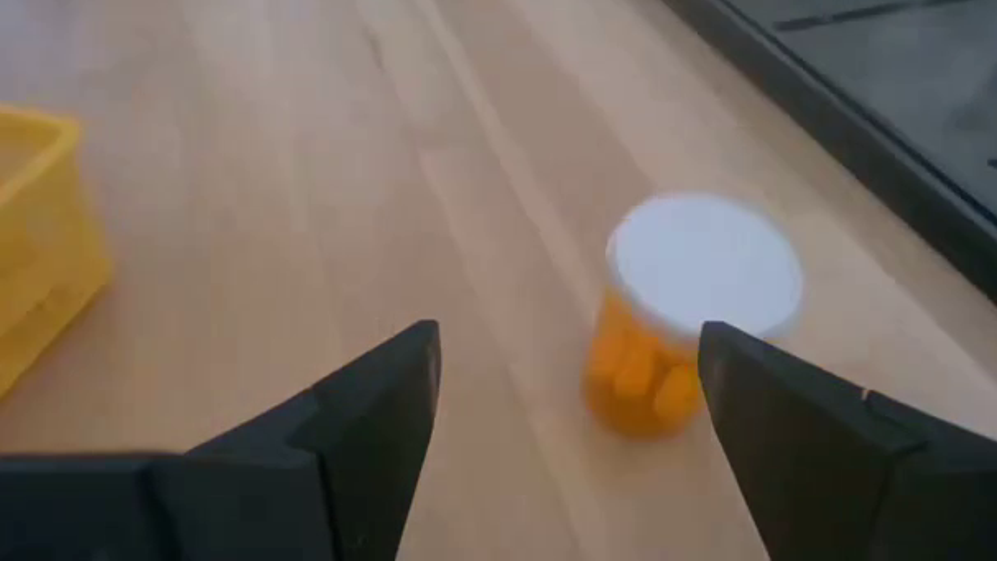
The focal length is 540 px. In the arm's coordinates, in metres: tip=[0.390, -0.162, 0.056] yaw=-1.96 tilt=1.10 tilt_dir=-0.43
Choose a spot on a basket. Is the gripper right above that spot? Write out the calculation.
Basket: pixel (53, 250)
Going straight down, the gripper lands at: (543, 487)
Gap right in the picture ≈ -0.151 m
Gap up in the picture ≈ 0.050 m
Picture right, in the arm's axes = (cos(yaw), sin(yaw)) = (cos(-1.96), sin(-1.96)) = (-0.379, -0.925)
Picture up, in the arm's axes = (-sin(yaw), cos(yaw)) = (0.925, -0.379)
Move = gap right × picture right + gap up × picture up = -0.151 × (-0.379, -0.925) + 0.050 × (0.925, -0.379) = (0.103, 0.121) m
New position = tip + move = (0.390, -0.162) + (0.103, 0.121) = (0.493, -0.041) m
Length of the move = √(0.103² + 0.121²) = 0.159 m
Lined up (within 0.02 m)? 0.159 ≥ 0.02, so no
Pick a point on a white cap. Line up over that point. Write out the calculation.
White cap: pixel (703, 264)
Going straight down, the gripper lands at: (543, 487)
Gap right in the picture ≈ 0.035 m
Gap up in the picture ≈ 0.035 m
Picture right, in the arm's axes = (cos(yaw), sin(yaw)) = (cos(-1.96), sin(-1.96)) = (-0.379, -0.925)
Picture up, in the arm's axes = (-sin(yaw), cos(yaw)) = (0.925, -0.379)
Move = gap right × picture right + gap up × picture up = 0.035 × (-0.379, -0.925) + 0.035 × (0.925, -0.379) = (0.019, -0.046) m
New position = tip + move = (0.390, -0.162) + (0.019, -0.046) = (0.409, -0.208) m
Length of the move = √(0.019² + (-0.046)²) = 0.050 m
Lined up to begin with (within 0.02 m)? 0.050 ≥ 0.02, so no
